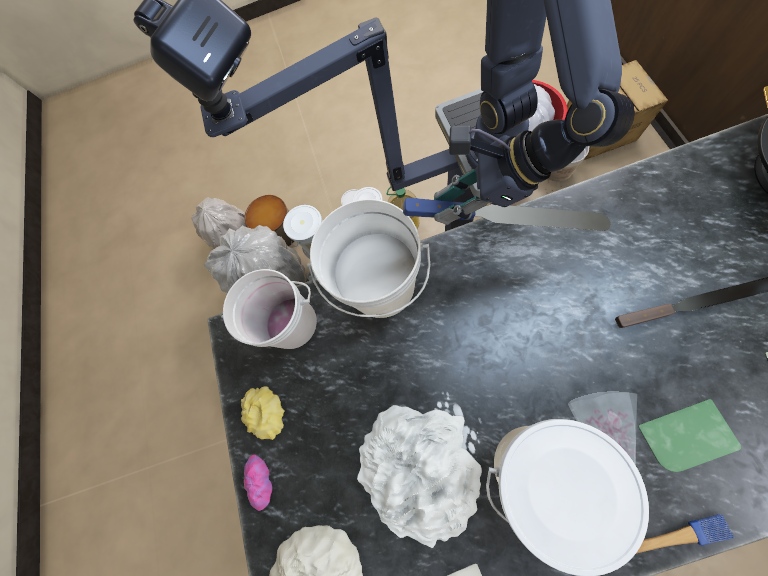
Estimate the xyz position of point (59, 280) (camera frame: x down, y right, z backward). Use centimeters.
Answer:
(-4.4, -189.2, -208.1)

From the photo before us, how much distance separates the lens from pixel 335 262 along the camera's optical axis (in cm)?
77.5

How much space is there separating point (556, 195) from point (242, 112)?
722mm

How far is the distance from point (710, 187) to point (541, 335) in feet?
1.75

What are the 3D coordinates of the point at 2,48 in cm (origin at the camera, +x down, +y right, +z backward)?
(-150.9, -240.4, -224.9)

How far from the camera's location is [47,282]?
2088mm

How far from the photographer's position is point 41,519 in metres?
1.68

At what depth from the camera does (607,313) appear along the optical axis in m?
0.77

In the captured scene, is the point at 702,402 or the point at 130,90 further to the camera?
the point at 130,90

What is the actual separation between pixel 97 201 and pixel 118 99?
81.1 cm

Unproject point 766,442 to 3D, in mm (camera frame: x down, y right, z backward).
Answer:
(287, 712, -664)

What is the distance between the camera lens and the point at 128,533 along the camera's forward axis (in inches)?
63.29

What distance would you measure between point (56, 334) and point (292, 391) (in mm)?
1978

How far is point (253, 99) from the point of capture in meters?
0.50

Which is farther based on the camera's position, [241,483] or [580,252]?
[580,252]

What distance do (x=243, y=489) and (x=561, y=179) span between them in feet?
6.15

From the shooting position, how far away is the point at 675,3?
157.5 centimetres

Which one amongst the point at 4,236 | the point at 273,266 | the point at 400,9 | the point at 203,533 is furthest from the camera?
the point at 400,9

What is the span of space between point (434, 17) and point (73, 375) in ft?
9.78

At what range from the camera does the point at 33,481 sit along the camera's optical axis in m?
1.71

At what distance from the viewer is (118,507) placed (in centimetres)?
164.8

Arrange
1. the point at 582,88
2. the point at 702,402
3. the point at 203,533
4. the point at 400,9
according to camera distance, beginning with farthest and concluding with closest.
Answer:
the point at 400,9 > the point at 203,533 > the point at 702,402 > the point at 582,88

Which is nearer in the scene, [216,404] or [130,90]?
[216,404]
